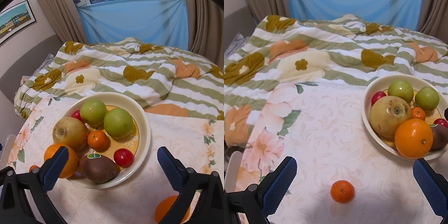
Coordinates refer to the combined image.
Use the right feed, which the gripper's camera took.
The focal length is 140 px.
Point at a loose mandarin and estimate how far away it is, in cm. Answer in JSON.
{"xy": [342, 192], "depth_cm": 17.6}
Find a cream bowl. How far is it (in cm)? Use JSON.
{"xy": [367, 93], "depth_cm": 26.9}
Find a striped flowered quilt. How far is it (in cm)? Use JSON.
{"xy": [316, 54], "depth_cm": 63.0}
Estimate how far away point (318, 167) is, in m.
0.22
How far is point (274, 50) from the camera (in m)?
0.66
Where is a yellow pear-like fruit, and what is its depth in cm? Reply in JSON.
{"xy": [388, 118], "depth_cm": 20.7}
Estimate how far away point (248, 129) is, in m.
0.47
